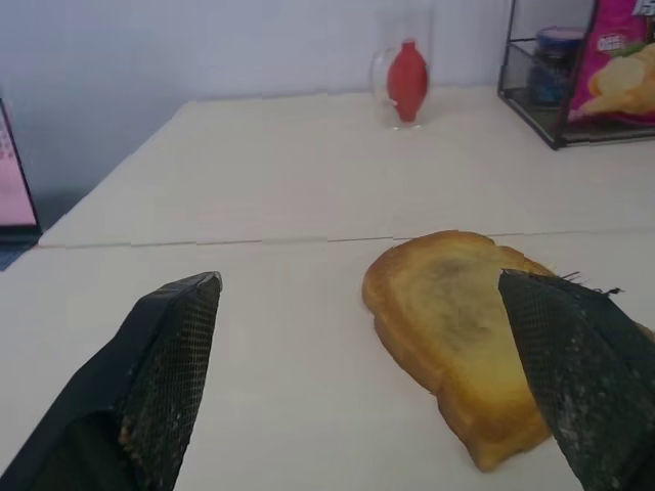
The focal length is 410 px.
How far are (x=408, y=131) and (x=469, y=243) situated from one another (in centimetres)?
27.8

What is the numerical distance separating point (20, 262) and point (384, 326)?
32.5cm

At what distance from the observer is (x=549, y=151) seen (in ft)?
1.413

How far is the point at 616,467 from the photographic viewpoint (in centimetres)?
6.2

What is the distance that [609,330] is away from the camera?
0.066m

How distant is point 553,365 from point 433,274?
0.560 feet

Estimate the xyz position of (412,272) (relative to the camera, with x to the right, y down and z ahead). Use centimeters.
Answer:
(5.2, 1.4, 25.1)

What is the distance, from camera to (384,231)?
333 mm

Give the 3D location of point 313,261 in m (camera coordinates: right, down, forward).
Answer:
(-0.012, 0.008, 0.309)

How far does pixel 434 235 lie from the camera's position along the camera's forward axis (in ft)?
0.939

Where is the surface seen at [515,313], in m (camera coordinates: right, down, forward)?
(0.044, 0.015, 0.096)

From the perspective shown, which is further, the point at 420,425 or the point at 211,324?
the point at 420,425

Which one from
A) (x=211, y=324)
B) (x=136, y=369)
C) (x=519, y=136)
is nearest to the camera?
(x=136, y=369)

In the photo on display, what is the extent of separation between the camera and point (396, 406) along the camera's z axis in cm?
20.4

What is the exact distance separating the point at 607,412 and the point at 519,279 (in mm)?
35

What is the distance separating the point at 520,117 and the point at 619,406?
528 millimetres

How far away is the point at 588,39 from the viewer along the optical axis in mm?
389

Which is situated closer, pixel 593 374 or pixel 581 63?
pixel 593 374

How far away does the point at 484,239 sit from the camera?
276mm

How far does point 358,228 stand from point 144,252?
182 mm

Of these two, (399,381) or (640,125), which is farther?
(640,125)

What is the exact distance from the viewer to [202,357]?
0.089 meters

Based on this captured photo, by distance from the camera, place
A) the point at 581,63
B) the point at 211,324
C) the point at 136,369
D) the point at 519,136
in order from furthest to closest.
1. the point at 519,136
2. the point at 581,63
3. the point at 211,324
4. the point at 136,369
